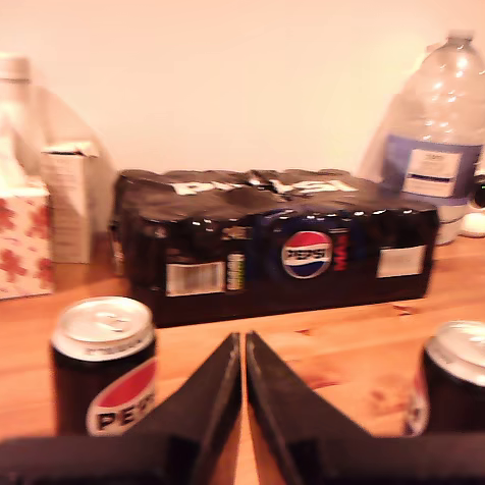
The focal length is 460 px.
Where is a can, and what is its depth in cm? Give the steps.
Position in the image: (103, 341)
Opposite edges: (53, 366), (155, 366)
Size in the image = 155 - 53 = 102 px
Real size ≈ 6.0 cm
Depth = focal length * real size / size in the image = 460 * 6.0 / 102 = 27.1 cm
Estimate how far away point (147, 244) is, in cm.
47.0
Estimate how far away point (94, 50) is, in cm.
64.0
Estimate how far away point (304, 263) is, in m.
0.528
